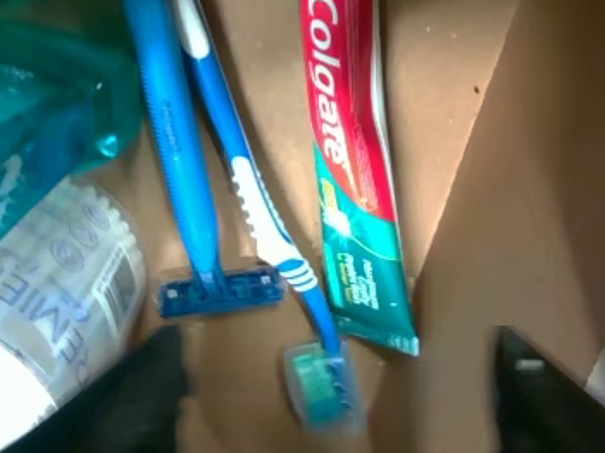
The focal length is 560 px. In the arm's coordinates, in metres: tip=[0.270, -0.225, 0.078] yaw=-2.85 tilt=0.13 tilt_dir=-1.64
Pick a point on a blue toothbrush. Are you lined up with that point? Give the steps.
Blue toothbrush: at (318, 366)
Going straight down, the gripper lands at: (326, 187)
Error right in the picture ≈ -0.002 m
Error up in the picture ≈ -0.073 m
Picture right, in the arm's axes = (cos(yaw), sin(yaw)) = (cos(-2.85), sin(-2.85)) = (-0.958, -0.287)
Picture up, in the arm's axes = (-sin(yaw), cos(yaw)) = (0.287, -0.958)
Move = error right · picture right + error up · picture up = -0.002 · (-0.958, -0.287) + (-0.073) · (0.287, -0.958) = (-0.019, 0.071) m
Target = tip + move = (0.270, -0.225) + (-0.019, 0.071) = (0.251, -0.154) m
Distance to move = √((-0.019)² + 0.071²) = 0.073 m
Lined up (within 0.02 m)? 0.073 ≥ 0.02, so no
